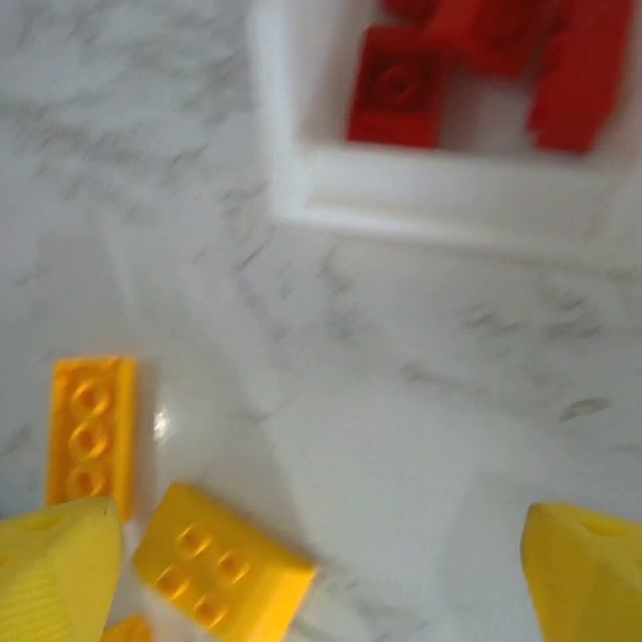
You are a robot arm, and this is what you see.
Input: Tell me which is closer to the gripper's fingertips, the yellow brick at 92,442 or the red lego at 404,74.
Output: The yellow brick.
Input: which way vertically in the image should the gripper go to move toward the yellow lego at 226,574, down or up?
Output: Down.
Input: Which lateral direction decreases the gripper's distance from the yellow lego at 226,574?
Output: Left.
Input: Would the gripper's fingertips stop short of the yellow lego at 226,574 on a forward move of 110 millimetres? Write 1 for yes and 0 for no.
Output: 0
